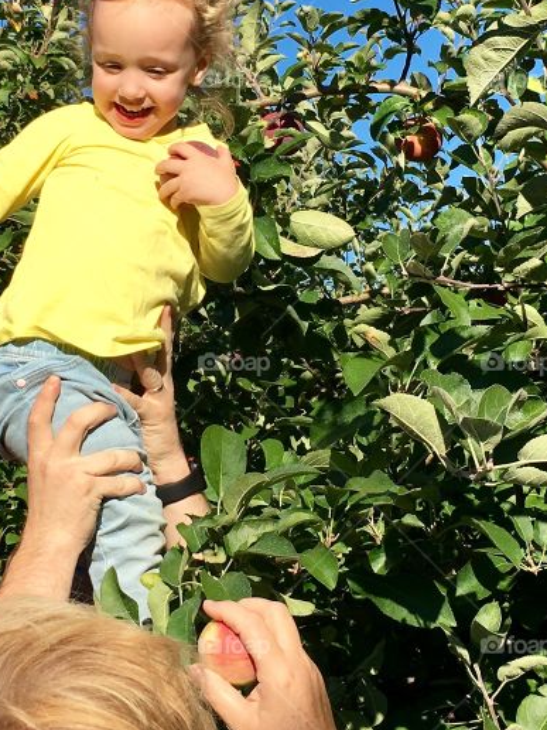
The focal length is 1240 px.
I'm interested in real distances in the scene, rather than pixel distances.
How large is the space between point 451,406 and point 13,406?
3.08 ft

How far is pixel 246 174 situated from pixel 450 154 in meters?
0.38

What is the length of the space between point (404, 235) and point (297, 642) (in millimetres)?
740

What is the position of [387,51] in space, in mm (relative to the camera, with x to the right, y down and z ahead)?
(231, -634, 2484)

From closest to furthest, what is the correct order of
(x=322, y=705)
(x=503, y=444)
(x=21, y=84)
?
(x=322, y=705), (x=503, y=444), (x=21, y=84)

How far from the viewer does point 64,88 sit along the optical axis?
8.85 feet

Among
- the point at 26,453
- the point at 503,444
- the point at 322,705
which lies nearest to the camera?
the point at 322,705

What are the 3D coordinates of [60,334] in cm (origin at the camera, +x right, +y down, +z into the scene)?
(-36, -5, 209)

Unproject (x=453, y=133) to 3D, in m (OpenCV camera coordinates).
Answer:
(0.34, -0.44, 2.36)

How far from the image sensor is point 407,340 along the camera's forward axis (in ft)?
5.72

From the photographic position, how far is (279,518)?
1.42 metres

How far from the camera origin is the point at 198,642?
1257mm

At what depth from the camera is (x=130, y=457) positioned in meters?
1.68

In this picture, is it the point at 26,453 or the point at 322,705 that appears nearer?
the point at 322,705

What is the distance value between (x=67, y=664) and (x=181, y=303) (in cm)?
145

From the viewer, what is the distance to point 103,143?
226 centimetres

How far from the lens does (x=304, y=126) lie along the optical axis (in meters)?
2.56

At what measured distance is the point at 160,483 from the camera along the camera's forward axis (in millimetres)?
2246

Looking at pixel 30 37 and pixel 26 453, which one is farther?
pixel 30 37

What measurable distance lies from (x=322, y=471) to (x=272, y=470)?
0.12m

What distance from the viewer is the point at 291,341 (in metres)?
2.29

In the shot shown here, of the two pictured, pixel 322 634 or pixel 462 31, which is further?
pixel 462 31

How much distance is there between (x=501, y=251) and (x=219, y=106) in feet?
2.29
